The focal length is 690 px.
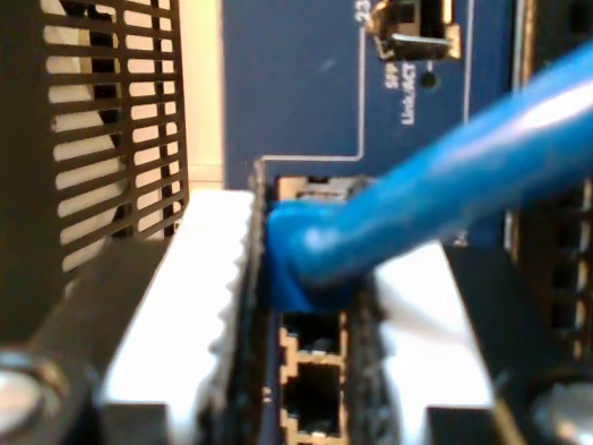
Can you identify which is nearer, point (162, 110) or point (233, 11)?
point (233, 11)

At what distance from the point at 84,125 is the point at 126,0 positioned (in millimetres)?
96

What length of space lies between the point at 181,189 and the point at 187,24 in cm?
12.1

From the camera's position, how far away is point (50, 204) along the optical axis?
0.34 meters

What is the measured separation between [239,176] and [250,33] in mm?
23

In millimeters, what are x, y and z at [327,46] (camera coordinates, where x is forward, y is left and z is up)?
(109, -5, 28)

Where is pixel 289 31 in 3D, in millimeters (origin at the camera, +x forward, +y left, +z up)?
(109, 1, 30)

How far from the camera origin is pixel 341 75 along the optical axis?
0.11 metres

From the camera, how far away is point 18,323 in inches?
12.29

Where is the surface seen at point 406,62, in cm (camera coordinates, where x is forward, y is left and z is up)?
(10.8, -1.7, 2.5)

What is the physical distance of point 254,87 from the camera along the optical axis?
0.11 metres

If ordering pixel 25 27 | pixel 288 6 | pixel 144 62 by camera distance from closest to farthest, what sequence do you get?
pixel 288 6 < pixel 25 27 < pixel 144 62

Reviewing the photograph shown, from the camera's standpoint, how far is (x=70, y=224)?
1.157ft

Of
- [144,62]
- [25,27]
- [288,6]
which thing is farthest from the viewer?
[144,62]

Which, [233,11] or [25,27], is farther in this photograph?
[25,27]

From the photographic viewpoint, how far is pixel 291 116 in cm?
11.2

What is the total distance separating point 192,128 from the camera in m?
0.52

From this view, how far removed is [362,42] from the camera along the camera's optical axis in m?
0.11

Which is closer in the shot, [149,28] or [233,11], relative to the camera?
[233,11]

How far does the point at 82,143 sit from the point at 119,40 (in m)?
0.08

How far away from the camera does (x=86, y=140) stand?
369mm

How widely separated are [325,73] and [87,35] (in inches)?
11.54
